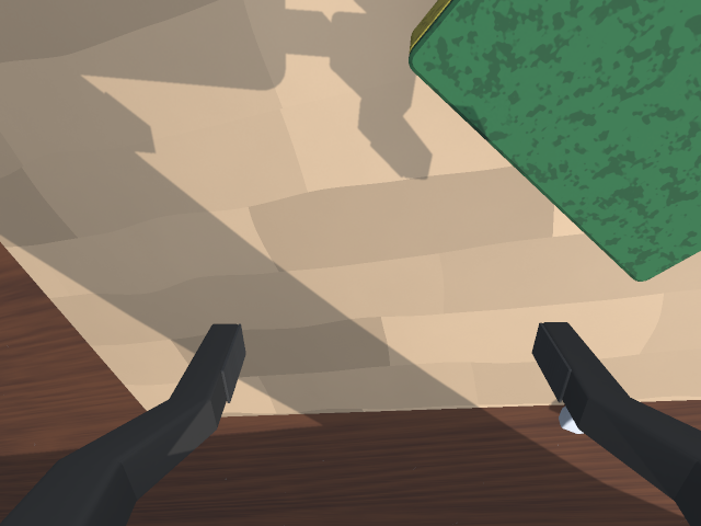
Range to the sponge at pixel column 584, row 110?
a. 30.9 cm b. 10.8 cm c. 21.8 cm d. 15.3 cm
b.

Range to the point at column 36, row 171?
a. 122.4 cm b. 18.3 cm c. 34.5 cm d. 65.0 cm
b.

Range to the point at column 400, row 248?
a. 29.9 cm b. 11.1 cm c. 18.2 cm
c.

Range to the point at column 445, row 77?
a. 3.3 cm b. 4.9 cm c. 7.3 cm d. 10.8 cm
d.

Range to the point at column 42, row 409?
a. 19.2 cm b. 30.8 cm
b.

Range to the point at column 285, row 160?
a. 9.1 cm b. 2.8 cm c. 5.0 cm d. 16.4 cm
d.

